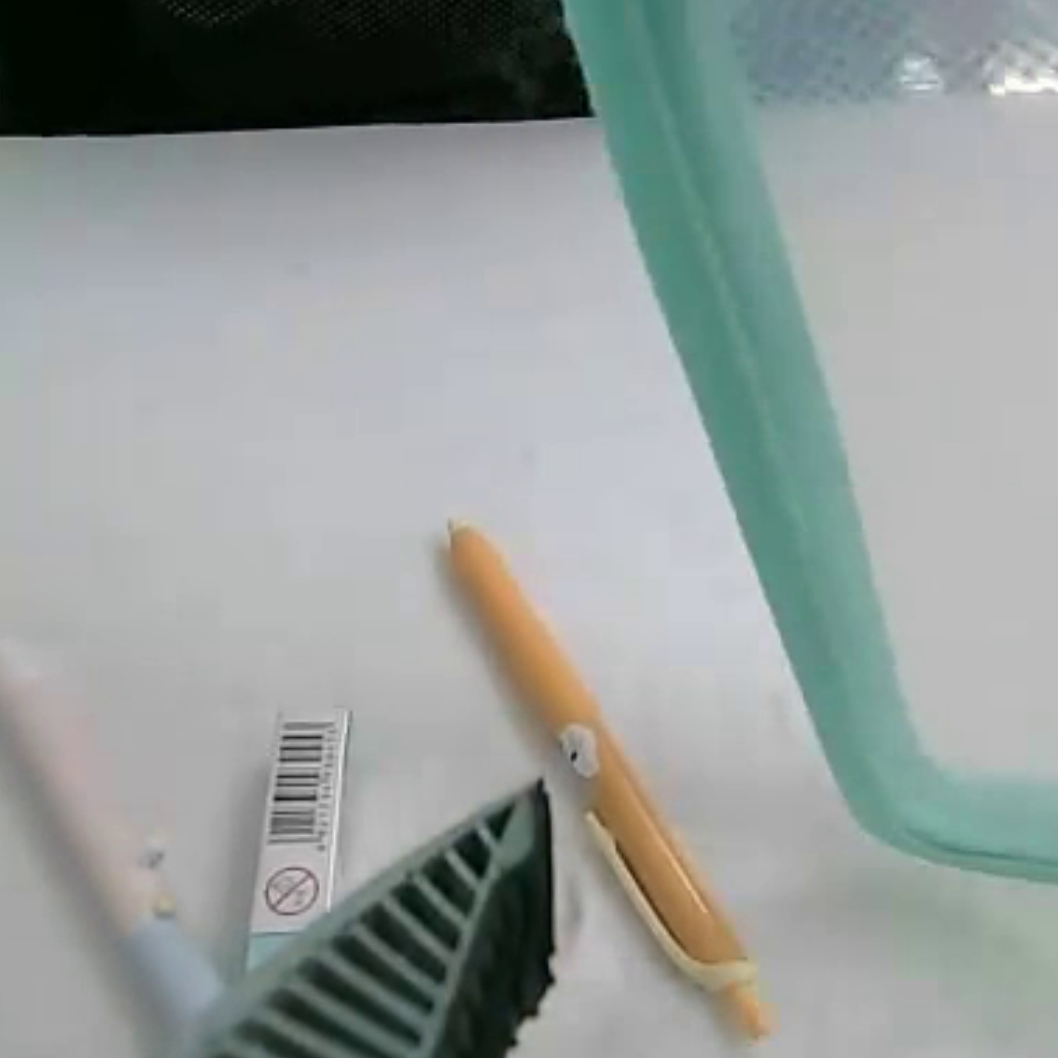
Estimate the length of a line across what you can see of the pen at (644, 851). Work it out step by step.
Actual span ≈ 13.3 cm
Opposite edges: (455, 525), (752, 1036)
Apparent span = √((752 − 455)² + (1036 − 525)²) = 591 px
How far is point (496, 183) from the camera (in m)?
0.381
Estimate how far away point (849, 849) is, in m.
0.259
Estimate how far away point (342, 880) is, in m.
0.254
